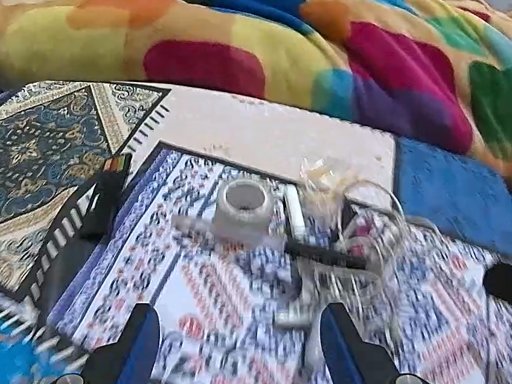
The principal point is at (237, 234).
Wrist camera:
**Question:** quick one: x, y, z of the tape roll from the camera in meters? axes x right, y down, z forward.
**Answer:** (0.003, -0.012, 0.244)

